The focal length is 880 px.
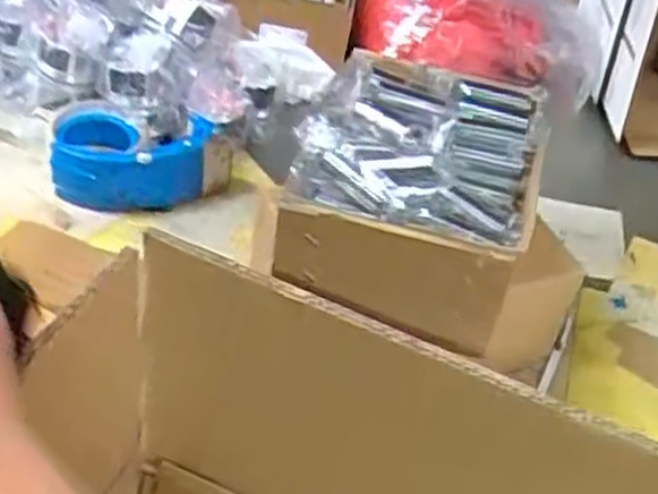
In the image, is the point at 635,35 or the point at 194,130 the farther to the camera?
the point at 635,35

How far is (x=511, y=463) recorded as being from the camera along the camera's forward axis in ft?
1.393

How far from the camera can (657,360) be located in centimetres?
70.9

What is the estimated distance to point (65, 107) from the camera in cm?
82.2

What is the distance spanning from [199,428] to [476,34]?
57.4 cm

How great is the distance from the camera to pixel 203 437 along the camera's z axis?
0.510 metres

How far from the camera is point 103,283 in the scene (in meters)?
0.470

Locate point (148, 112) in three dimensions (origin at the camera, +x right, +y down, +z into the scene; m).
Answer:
(-0.166, -0.124, 0.810)

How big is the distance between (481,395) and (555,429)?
1.36 inches

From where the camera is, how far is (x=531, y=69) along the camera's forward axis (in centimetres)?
98.4

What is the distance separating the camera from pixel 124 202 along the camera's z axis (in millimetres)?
759

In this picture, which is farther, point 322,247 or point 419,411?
point 322,247

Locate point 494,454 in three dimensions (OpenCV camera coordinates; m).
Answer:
(0.079, 0.100, 0.427)

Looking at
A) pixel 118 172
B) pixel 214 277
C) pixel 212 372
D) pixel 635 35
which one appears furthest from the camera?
pixel 635 35

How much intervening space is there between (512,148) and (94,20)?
0.431 metres

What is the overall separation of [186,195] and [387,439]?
379 millimetres

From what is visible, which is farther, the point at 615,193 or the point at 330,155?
the point at 615,193

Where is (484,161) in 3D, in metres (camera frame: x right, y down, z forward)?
(0.102, -0.056, 0.586)

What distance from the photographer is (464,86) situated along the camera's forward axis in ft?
2.071

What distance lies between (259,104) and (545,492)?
0.566 metres

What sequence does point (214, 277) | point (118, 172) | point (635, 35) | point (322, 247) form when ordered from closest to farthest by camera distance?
point (214, 277)
point (322, 247)
point (118, 172)
point (635, 35)

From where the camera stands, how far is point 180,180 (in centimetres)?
76.1

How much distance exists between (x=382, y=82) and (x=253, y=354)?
9.84 inches
